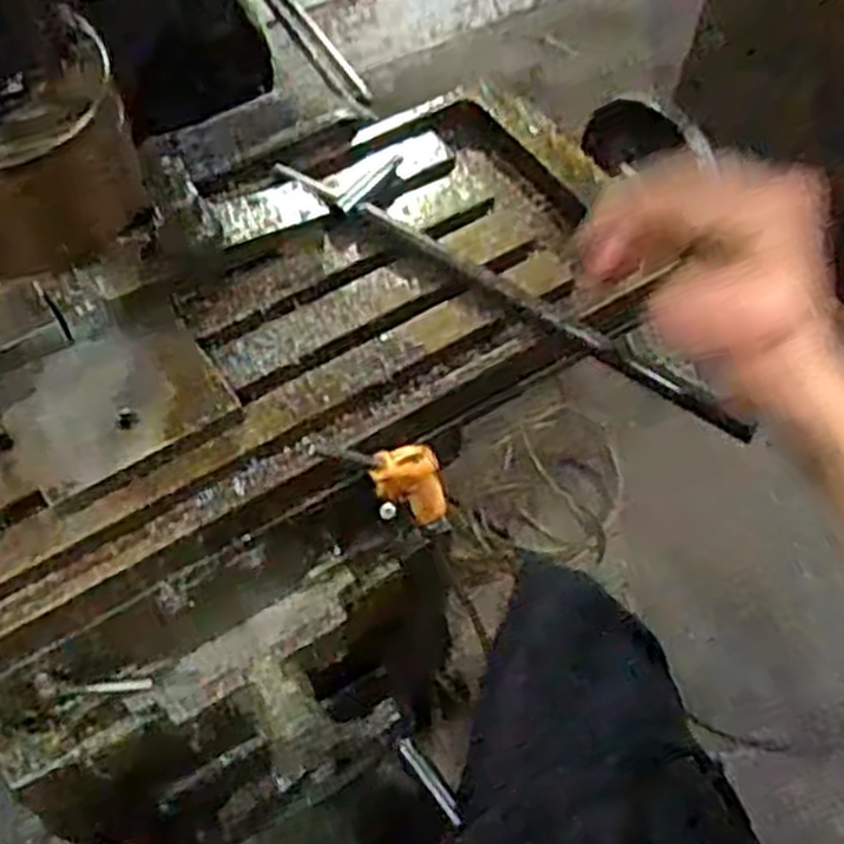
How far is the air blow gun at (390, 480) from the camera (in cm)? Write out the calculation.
Edge pixels: (313, 455), (435, 453)
Real size ≈ 8.3 cm
Apparent size = sqrt((435 - 313)^2 + (455 - 453)^2) = 122 px
Focal length ≈ 920 px
Distance = focal length * real size / apparent size = 920 * 8.3 / 122 = 62.6 cm
